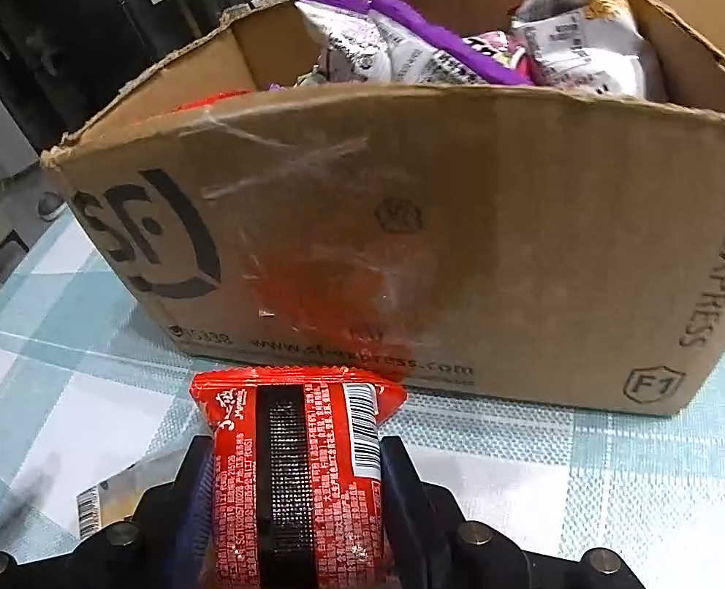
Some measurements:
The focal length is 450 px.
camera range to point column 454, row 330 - 0.120 meters
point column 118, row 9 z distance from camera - 1.520 meters
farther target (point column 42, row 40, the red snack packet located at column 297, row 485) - point column 42, row 40
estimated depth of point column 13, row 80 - 1.907 meters
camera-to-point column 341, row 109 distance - 0.076 meters
